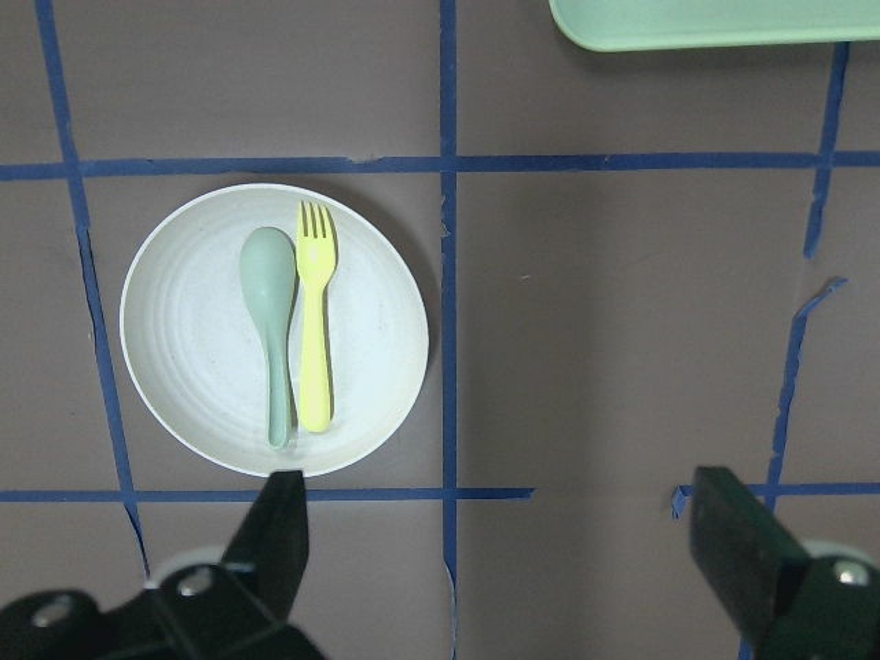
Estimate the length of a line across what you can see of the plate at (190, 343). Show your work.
Actual span ~ 19.7 cm
Edge pixels: (121, 330), (426, 330)
Apparent span = 426 - 121 = 305 px
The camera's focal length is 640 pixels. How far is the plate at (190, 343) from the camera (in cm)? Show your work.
Distance = focal length * actual span / apparent span = 640 * 19.7 / 305 = 41.3 cm
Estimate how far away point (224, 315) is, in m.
0.438
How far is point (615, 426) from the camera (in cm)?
46.3
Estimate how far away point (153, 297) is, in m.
0.419
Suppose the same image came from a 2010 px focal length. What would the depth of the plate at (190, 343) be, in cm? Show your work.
Distance = focal length * actual span / apparent span = 2010 * 19.7 / 305 = 129.8 cm
